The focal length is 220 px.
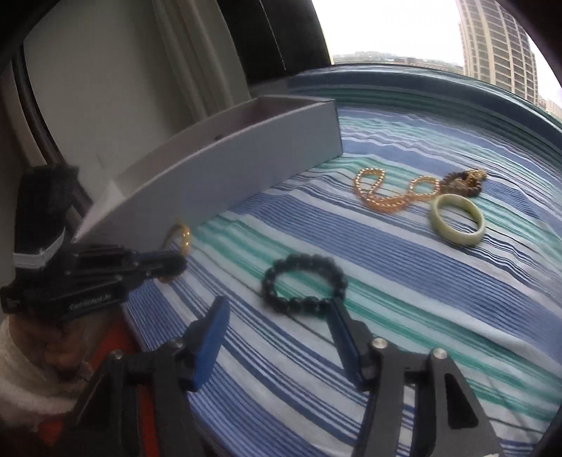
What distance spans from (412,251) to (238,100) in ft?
2.736

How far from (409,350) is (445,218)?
0.511 ft

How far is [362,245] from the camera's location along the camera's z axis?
204mm

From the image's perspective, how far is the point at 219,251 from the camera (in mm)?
251

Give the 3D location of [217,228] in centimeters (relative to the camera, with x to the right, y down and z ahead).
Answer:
(-8.7, -1.5, 28.3)

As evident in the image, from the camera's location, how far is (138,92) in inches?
25.82

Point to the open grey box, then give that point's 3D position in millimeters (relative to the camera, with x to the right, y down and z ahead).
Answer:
(225, 165), at (-74, -98, 268)

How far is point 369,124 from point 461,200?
1.013ft

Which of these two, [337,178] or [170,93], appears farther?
[170,93]

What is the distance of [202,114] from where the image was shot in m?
0.781

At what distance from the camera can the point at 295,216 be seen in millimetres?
257

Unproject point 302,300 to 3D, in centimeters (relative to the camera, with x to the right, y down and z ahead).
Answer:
(1.8, 5.2, 17.9)

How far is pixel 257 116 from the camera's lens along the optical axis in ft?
1.678

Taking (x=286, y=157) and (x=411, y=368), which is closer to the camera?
(x=411, y=368)

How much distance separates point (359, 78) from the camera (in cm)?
48.3

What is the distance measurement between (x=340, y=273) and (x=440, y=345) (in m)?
0.110

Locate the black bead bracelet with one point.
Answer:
(304, 285)

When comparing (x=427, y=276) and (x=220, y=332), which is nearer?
(x=220, y=332)

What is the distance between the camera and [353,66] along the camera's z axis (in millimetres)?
526
